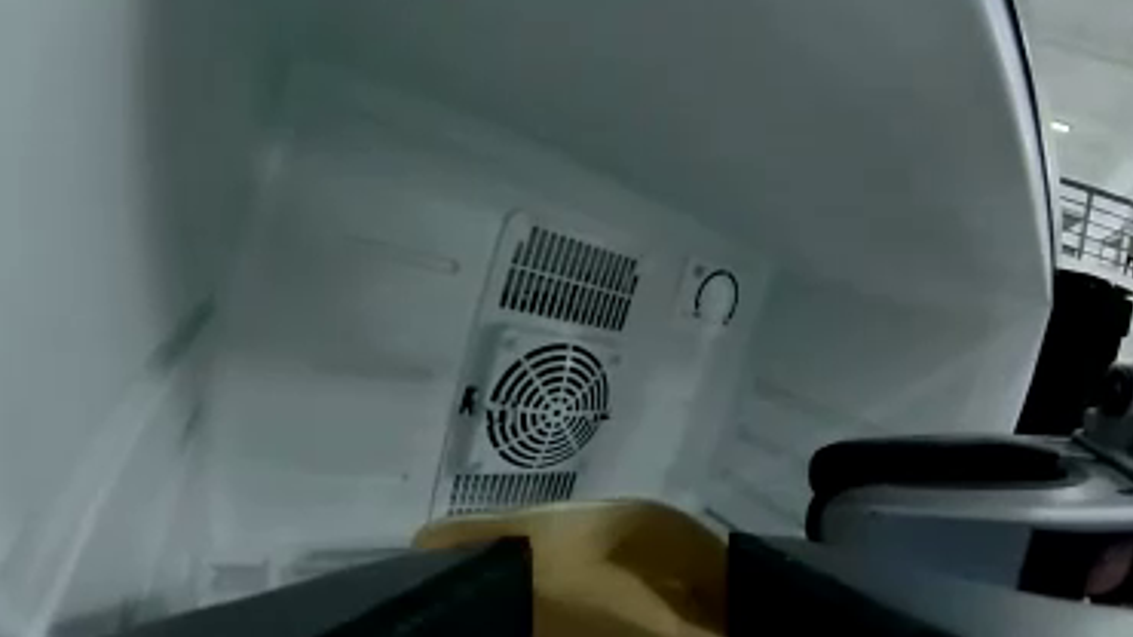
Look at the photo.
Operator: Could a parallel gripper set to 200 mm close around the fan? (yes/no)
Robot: yes
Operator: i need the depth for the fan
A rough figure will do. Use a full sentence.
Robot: The photo places the fan at a depth of 263 mm.
